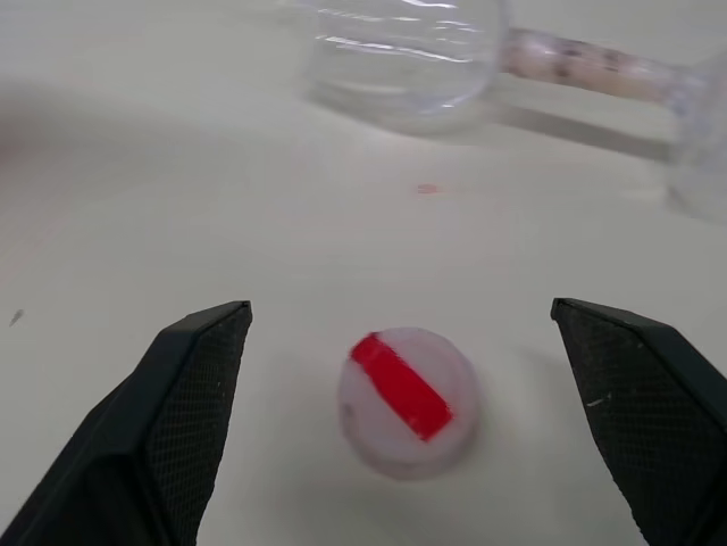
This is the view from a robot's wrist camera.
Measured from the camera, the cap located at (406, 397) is 11.5 centimeters away.
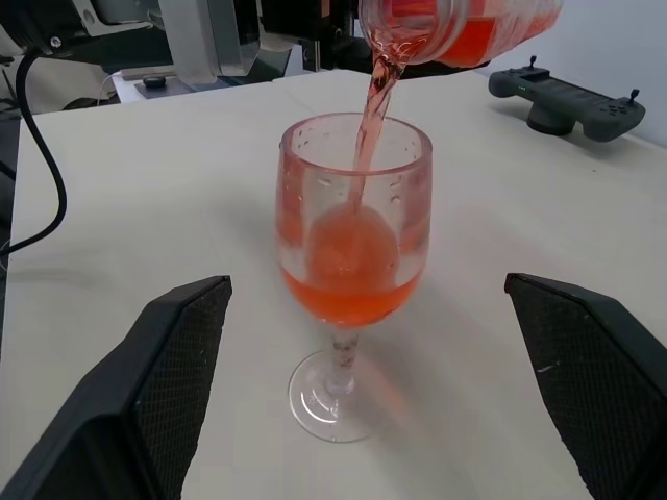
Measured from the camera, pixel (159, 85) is 114.0 centimeters away.
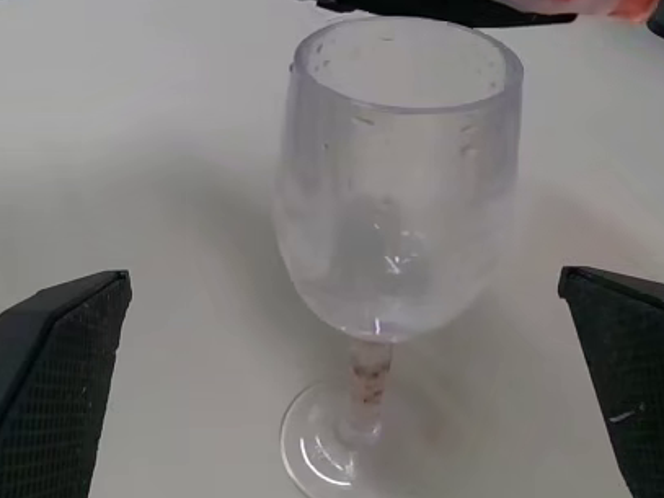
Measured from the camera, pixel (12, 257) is 34.5 centimeters away.
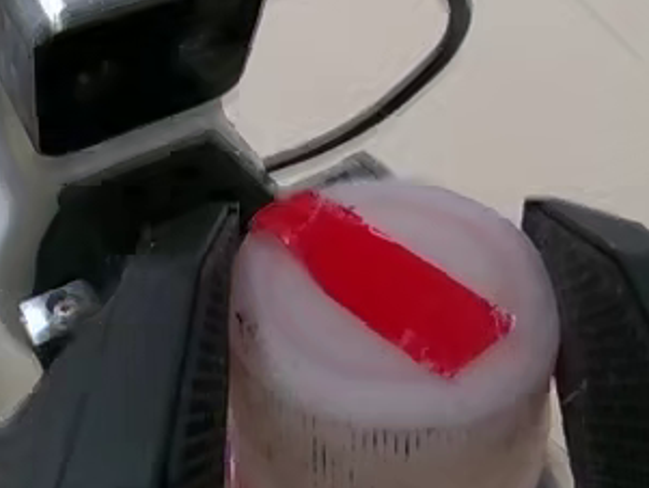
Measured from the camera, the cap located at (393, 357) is 8.9 centimeters away.
